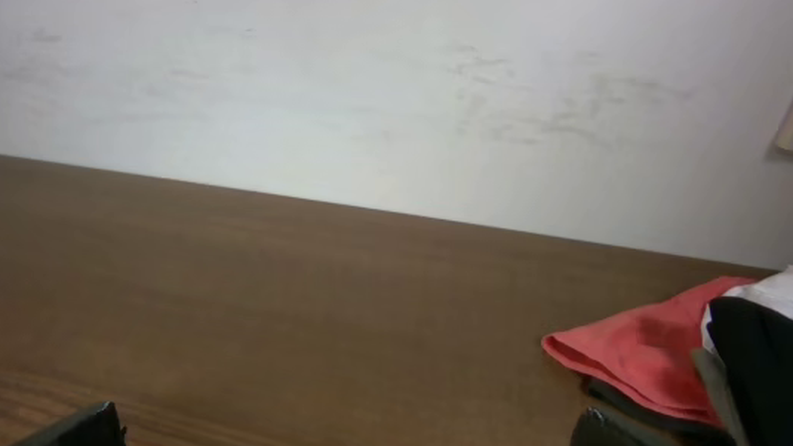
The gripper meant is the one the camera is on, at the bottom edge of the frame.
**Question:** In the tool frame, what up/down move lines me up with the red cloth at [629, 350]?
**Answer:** Down: 0.164 m.

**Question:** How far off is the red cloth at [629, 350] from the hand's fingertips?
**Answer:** 0.379 m.

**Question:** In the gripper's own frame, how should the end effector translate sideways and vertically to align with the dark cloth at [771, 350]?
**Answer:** Right: 0.303 m, down: 0.134 m.

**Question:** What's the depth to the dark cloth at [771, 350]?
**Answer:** 0.342 m.

